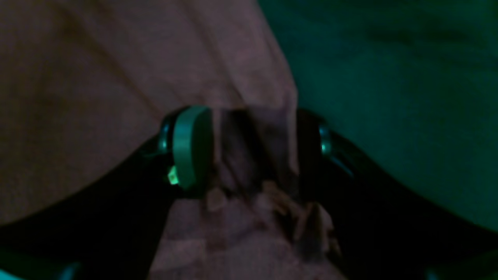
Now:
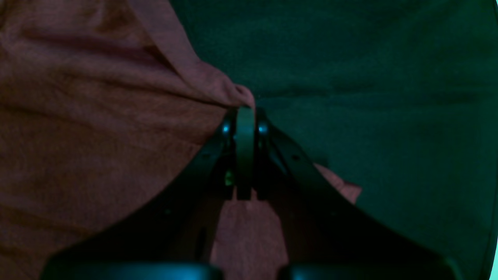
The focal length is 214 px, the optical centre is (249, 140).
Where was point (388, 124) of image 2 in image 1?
[472, 88]
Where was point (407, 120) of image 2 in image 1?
[496, 84]
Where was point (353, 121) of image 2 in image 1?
[430, 79]
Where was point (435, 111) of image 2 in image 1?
out of view
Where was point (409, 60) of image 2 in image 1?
out of view
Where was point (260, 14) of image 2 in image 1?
out of view
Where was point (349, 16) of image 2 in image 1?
out of view
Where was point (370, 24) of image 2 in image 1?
out of view
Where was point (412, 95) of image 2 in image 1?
out of view
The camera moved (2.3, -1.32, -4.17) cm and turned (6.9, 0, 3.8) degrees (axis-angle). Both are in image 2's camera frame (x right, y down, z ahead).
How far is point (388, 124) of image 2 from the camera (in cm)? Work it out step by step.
In image 1: (472, 88)
Lens distortion: small
Corrected for the turn = (472, 88) rotated by (-6.9, 0, -3.8) degrees = (463, 100)
Disparity in x = 463 - 388 = 75 px
Pixels from centre = 463 - 249 = 214 px
Depth = (focal length * move right - pixels from centre * move ahead) / disparity = (214 * 2.3 - 214 * (-4.17)) / 75 = (492.2 - (-892.38)) / 75 = 1384.58 / 75 = 18.5 cm
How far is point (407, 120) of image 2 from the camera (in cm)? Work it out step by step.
In image 1: (496, 84)
Lens distortion: too large to triangulate
Depth: about 18.0 cm
